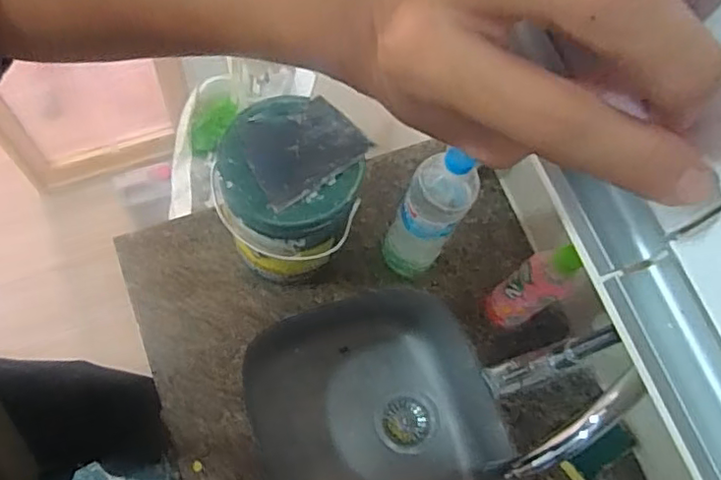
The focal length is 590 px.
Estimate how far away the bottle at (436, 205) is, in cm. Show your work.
Edges: (465, 153), (392, 272)
True size ≈ 18.5 cm
Size in pixels = √((465 − 392)² + (272 − 153)²) = 140 px
Distance = focal length × true size / size in pixels = 590 × 18.5 / 140 = 78.0 cm
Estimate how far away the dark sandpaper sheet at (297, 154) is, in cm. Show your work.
Edges: (250, 173), (348, 118)
True size ≈ 13.8 cm
Size in pixels = √((348 − 250)² + (173 − 118)²) = 112 px
Distance = focal length × true size / size in pixels = 590 × 13.8 / 112 = 72.7 cm
